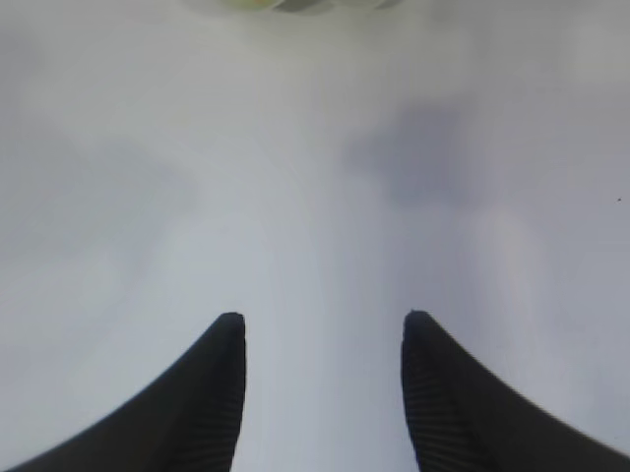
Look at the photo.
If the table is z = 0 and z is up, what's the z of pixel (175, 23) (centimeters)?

0.0 centimetres.

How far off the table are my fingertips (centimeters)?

18.8 centimetres.

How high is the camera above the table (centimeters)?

31.1 centimetres.

